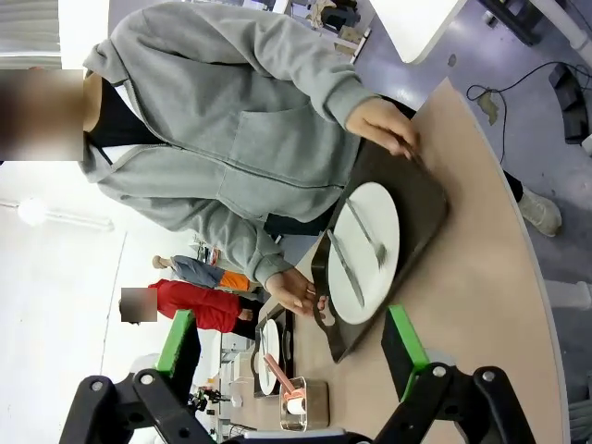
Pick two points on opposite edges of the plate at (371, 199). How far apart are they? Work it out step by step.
Real size ~ 24.4 cm
Edge pixels: (351, 324), (376, 183)
Size in pixels = sqrt((376 - 351)**2 + (324 - 183)**2) = 143 px
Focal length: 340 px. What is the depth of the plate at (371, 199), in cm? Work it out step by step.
Depth = focal length * real size / size in pixels = 340 * 24.4 / 143 = 58.0 cm
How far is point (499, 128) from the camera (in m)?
1.218
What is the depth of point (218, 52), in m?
0.514
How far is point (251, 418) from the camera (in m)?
1.944
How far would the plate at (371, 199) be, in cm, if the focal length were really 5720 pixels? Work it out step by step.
Depth = focal length * real size / size in pixels = 5720 * 24.4 / 143 = 976.0 cm
